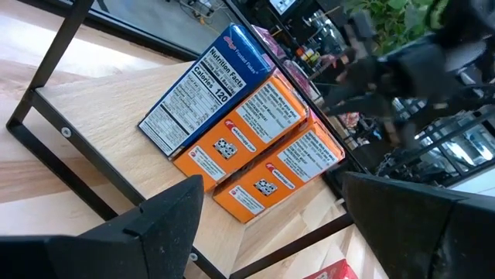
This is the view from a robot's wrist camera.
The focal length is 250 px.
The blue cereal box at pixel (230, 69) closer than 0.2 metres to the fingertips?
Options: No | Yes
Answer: Yes
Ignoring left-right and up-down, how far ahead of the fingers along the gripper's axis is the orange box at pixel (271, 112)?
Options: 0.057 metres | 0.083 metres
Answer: 0.083 metres
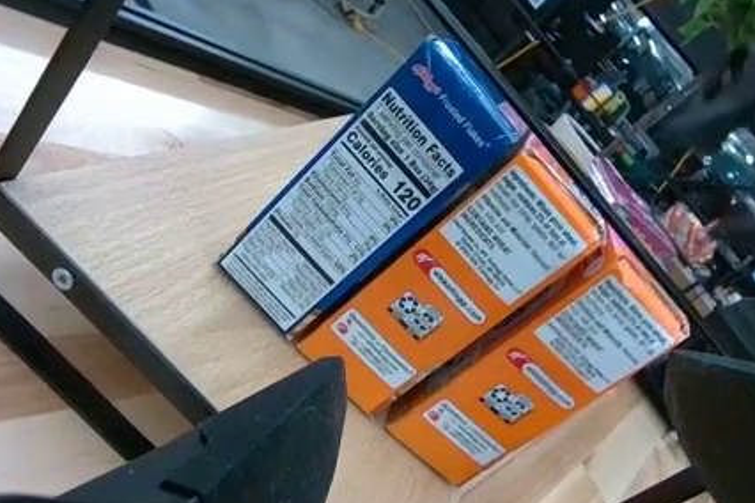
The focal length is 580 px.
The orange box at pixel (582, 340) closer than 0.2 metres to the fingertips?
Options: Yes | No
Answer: Yes
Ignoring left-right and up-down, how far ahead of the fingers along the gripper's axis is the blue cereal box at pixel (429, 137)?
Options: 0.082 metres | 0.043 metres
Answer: 0.082 metres
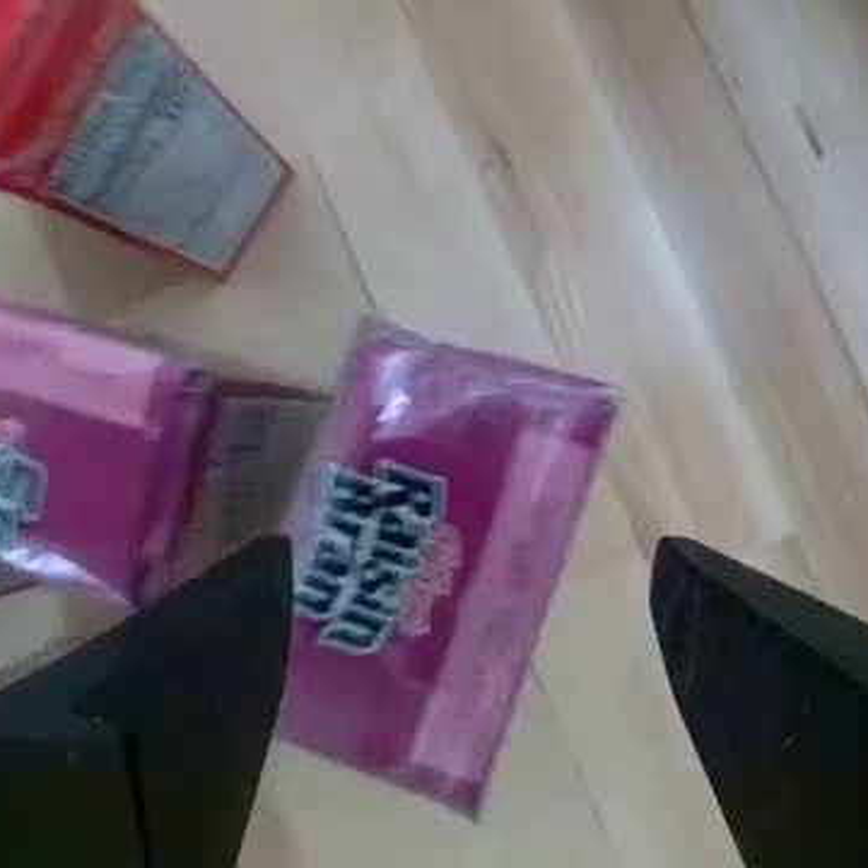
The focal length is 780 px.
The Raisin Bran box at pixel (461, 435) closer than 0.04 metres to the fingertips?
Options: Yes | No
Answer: Yes
